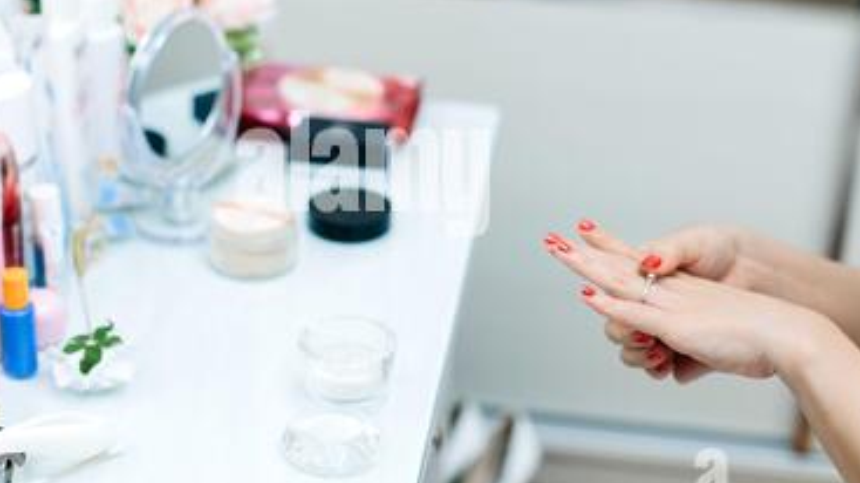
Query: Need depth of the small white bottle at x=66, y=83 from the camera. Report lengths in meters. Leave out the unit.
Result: 1.457
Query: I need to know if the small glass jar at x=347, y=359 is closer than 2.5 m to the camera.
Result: yes
